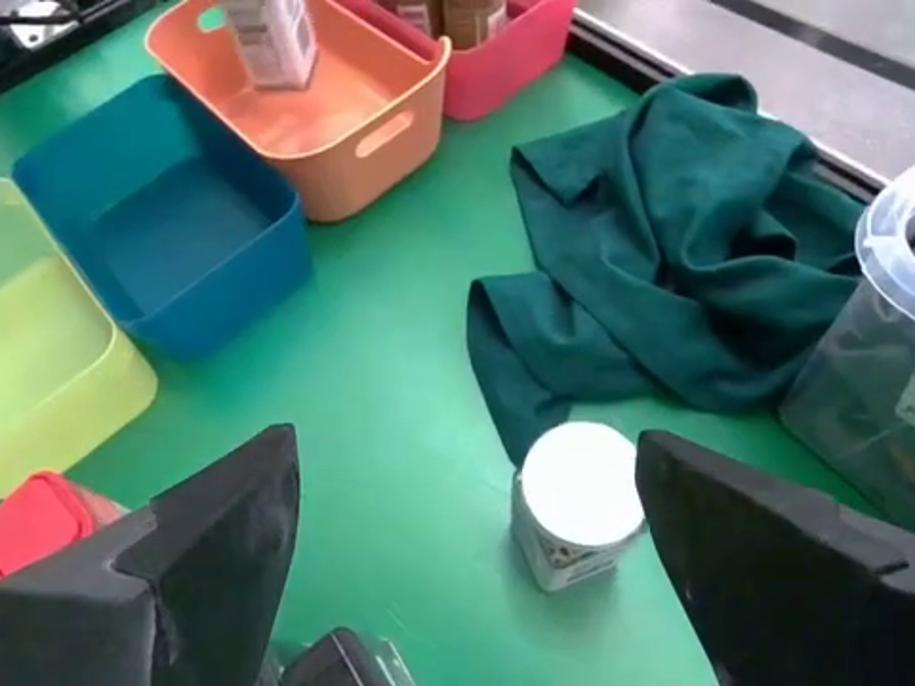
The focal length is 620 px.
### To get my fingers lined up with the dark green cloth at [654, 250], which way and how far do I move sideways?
right 0.123 m

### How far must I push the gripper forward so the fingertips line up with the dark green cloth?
about 0.240 m

